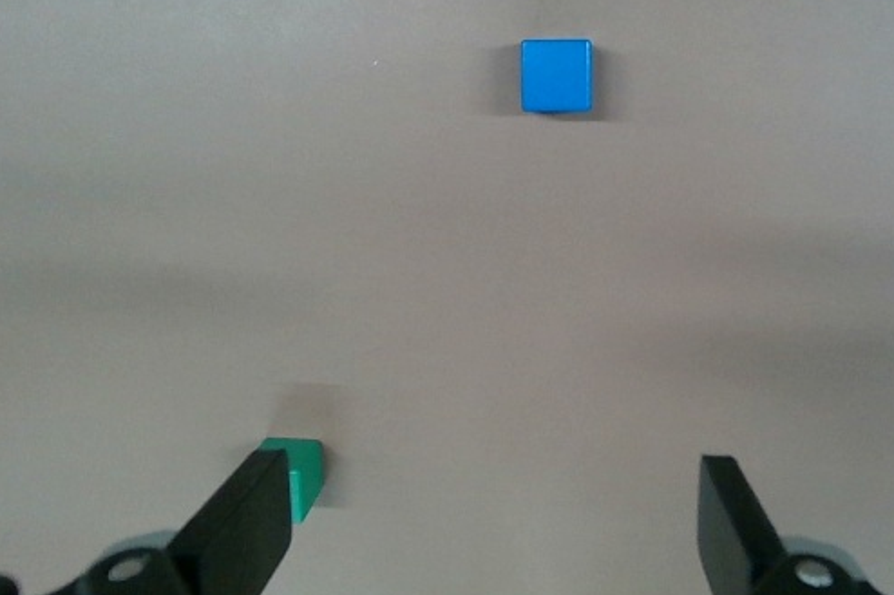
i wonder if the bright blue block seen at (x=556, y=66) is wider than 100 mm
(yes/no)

No

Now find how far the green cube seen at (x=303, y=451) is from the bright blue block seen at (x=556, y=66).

About 381 mm

